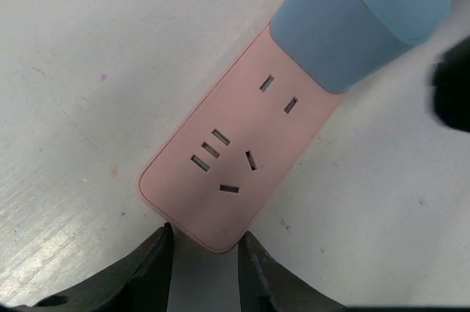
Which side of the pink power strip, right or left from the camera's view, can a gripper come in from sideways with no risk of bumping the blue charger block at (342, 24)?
left
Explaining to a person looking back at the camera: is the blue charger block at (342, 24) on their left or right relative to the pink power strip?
left
